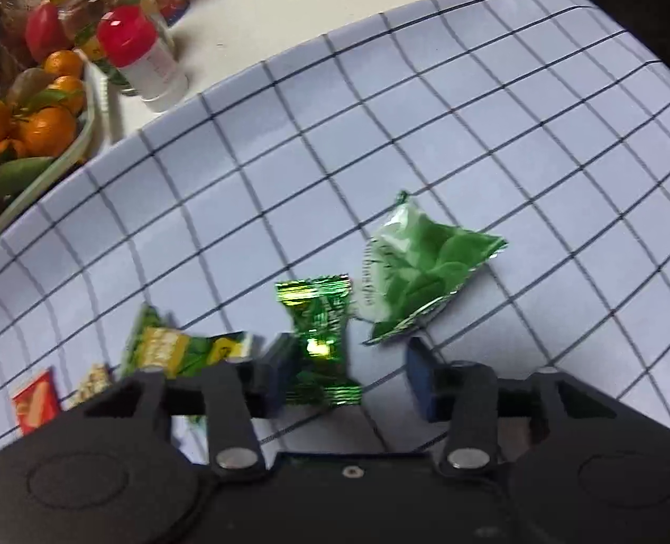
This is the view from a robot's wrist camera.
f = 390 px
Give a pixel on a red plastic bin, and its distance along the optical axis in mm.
Not in frame.
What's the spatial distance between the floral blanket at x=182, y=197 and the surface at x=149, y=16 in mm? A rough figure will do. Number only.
No floral blanket in view.
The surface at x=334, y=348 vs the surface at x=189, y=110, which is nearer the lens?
surface at x=334, y=348
